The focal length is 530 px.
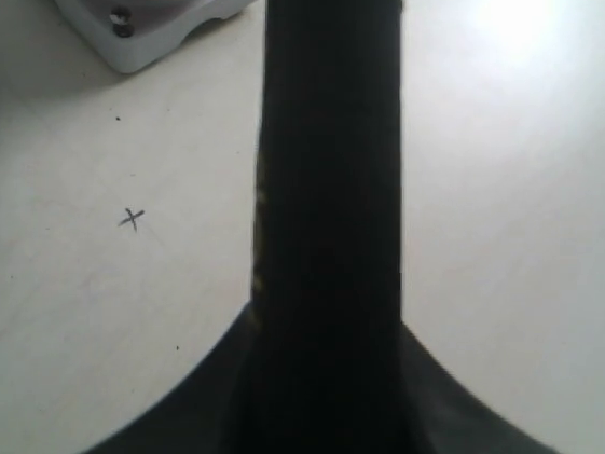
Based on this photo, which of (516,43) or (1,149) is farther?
(516,43)

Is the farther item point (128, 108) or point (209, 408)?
point (128, 108)

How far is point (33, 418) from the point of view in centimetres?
18.0

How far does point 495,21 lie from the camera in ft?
1.01

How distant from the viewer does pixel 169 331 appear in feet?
0.66

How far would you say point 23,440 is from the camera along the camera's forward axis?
177 millimetres

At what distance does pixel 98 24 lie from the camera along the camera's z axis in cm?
20.4

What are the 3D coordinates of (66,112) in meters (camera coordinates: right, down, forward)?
(-0.094, -0.046, 0.213)

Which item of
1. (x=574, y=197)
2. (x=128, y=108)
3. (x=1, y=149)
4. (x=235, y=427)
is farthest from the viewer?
(x=574, y=197)

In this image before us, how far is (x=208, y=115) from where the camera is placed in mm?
232

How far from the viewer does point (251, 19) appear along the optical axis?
255mm

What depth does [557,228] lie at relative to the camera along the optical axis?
0.27 metres

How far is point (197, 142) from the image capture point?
0.744 feet

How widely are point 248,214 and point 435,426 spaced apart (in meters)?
0.16

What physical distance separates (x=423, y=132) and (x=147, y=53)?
13.6 cm

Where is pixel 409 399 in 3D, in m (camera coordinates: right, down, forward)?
(0.015, 0.024, 0.076)

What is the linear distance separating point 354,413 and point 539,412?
19.6 cm

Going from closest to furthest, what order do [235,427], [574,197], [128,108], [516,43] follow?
[235,427]
[128,108]
[574,197]
[516,43]

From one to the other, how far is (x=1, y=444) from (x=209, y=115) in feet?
0.46

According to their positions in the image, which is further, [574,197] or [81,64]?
[574,197]

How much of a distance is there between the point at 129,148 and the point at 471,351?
16.9 centimetres

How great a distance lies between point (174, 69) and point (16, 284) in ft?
0.35

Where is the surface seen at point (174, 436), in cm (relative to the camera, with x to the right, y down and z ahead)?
(-1.6, 2.6, 6.9)
